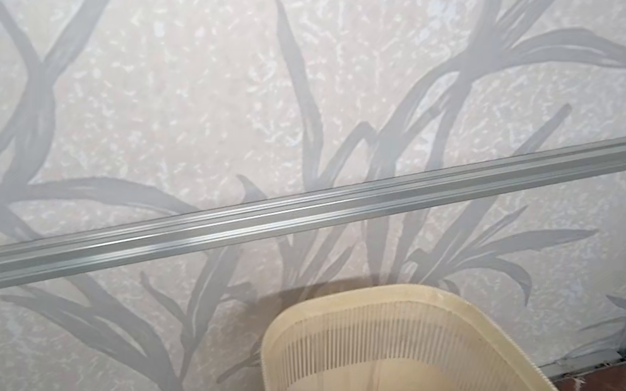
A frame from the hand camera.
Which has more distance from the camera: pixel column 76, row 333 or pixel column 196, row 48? Probably pixel column 76, row 333.
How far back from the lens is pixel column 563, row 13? It's about 0.536 m away.
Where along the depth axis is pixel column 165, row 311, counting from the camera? Around 0.512 m.
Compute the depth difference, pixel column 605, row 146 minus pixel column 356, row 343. Approximately 0.114 m.
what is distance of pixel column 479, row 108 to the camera The camera is 0.552 m from pixel column 479, row 108.
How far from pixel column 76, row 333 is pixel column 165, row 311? It's about 0.111 m.
